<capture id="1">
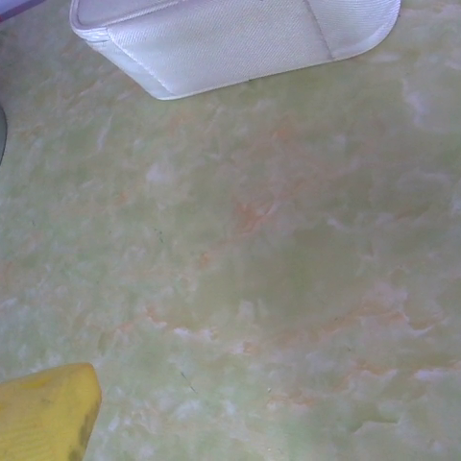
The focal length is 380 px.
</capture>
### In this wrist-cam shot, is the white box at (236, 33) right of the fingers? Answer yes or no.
No.

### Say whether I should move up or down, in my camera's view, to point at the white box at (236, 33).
Up.

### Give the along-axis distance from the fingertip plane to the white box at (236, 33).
About 232 millimetres.

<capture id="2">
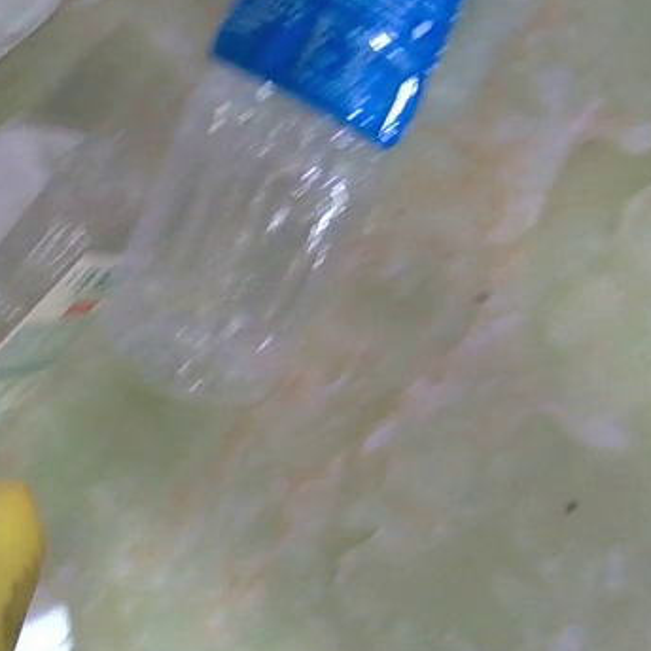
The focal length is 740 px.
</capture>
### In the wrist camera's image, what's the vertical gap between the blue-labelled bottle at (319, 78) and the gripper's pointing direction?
Up by 21 millimetres.

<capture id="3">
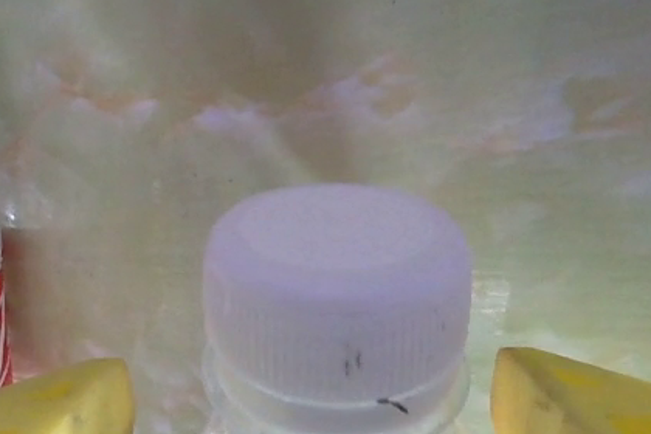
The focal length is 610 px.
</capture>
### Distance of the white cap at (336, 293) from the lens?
About 67 millimetres.

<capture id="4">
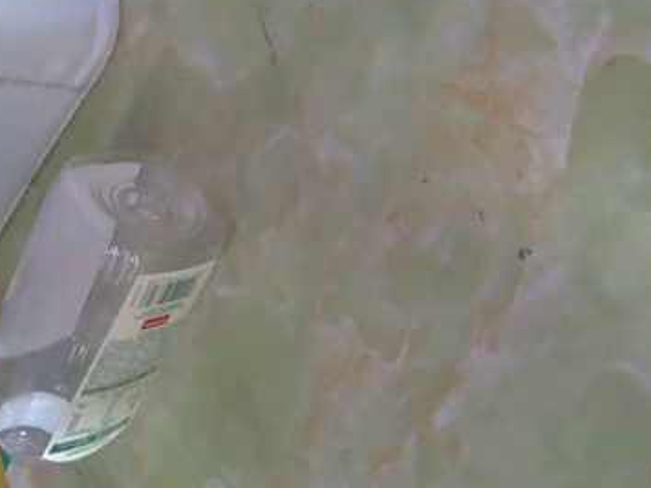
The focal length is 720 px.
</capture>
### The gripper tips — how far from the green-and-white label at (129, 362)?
About 210 millimetres.

